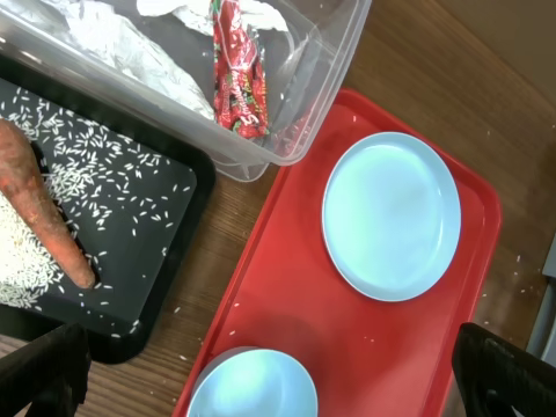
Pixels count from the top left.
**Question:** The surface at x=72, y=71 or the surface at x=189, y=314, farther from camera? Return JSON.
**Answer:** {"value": "surface at x=189, y=314"}

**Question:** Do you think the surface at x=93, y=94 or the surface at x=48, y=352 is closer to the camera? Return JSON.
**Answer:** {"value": "surface at x=48, y=352"}

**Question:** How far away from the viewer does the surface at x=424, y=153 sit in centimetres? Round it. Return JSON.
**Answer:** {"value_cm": 44}

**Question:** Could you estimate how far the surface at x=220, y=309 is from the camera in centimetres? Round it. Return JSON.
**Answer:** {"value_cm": 36}

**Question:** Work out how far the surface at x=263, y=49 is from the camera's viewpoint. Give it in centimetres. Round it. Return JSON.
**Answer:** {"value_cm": 37}

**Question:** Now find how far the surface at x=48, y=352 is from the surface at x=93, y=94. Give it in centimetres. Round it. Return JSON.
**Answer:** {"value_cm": 28}

